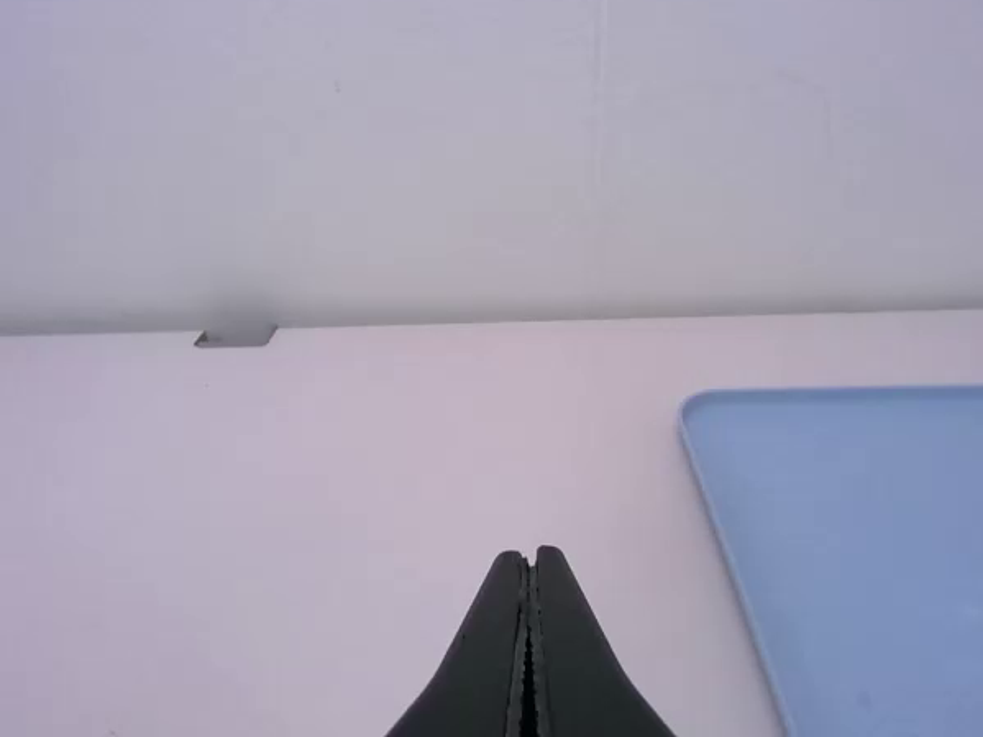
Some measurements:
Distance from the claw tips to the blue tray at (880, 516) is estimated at 13.6 in.
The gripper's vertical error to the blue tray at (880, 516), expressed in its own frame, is 6.8 in down.
